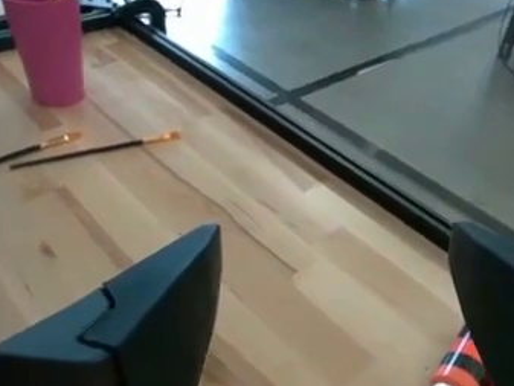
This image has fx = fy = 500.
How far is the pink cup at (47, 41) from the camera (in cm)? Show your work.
Physical span ≈ 6.9 cm
Endpoints: (17, 49), (82, 33)
Apparent span = √((82 - 17)² + (49 - 33)²) = 67 px
Depth = focal length × physical span / apparent span = 500 × 6.9 / 67 = 51.5 cm
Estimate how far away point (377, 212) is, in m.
0.50
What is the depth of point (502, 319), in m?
0.09
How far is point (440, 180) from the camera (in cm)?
193.5
